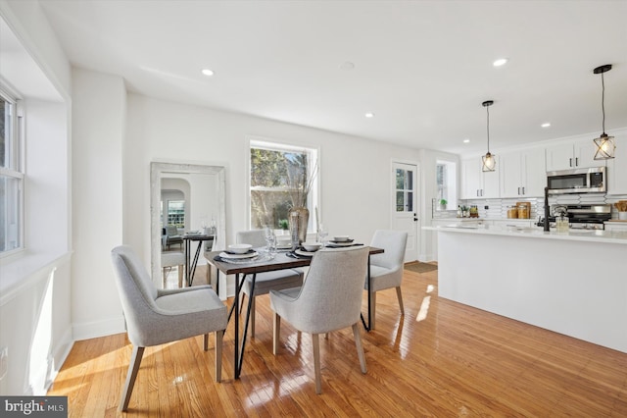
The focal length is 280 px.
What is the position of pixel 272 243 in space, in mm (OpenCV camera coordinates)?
(-336, 287, 2312)

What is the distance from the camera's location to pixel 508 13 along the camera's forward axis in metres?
1.81

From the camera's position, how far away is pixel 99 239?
8.44 feet

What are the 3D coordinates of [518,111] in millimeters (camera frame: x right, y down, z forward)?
(2646, -1257, 3609)

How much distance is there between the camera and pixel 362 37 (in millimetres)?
2080

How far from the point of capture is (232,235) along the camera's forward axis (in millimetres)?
3674

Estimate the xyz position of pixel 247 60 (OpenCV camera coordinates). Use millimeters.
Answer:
(-568, -1276, 2406)

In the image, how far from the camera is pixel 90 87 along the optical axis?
2.56 metres

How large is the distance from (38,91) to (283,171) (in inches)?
107

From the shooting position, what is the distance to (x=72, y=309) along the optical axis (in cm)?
249

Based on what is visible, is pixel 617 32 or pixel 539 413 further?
pixel 617 32

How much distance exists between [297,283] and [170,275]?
163 cm

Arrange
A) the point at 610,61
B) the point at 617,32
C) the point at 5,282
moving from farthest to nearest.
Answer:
1. the point at 610,61
2. the point at 617,32
3. the point at 5,282

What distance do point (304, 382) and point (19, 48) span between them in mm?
2538

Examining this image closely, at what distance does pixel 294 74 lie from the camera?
264 centimetres

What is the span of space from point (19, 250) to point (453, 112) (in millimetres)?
4557

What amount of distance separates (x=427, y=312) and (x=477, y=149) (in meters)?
4.38

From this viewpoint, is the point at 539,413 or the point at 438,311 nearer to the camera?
the point at 539,413

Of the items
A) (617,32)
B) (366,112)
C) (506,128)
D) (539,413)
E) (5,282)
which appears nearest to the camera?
(5,282)

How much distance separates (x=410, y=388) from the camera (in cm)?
177

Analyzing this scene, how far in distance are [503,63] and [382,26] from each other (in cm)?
125

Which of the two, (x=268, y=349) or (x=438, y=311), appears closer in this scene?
(x=268, y=349)

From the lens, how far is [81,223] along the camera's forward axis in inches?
98.4
